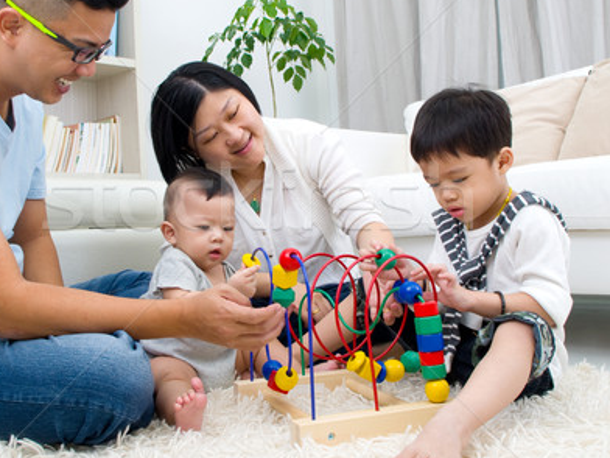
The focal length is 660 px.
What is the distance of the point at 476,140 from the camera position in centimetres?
108

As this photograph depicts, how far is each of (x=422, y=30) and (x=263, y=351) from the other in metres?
1.95

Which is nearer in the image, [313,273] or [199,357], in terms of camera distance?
[199,357]

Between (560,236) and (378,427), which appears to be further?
(560,236)

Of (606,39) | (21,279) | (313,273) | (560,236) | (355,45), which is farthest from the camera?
(355,45)

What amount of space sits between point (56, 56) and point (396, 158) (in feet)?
5.06

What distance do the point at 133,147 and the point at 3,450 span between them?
179 centimetres

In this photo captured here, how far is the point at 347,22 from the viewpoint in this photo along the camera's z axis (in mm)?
3075

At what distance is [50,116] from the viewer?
235 centimetres

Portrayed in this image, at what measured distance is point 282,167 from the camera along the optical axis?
1347 millimetres

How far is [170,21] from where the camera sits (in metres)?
2.82

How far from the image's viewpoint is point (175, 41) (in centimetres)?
284

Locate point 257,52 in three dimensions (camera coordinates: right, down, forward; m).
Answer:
(-0.23, -0.85, 3.12)

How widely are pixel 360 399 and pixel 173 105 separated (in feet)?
2.08

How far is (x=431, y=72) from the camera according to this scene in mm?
2716

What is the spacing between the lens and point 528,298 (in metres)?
0.99

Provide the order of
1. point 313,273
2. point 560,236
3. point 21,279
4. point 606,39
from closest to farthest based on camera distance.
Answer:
point 21,279 → point 560,236 → point 313,273 → point 606,39

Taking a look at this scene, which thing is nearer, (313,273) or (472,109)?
(472,109)

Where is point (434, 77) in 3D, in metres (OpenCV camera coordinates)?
(0.53, -0.62, 2.70)

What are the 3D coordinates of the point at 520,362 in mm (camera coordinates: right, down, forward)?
(282, 174, 896)

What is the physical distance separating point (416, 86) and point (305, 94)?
614 mm

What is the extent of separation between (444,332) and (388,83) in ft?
6.66

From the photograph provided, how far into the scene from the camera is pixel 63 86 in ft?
2.98
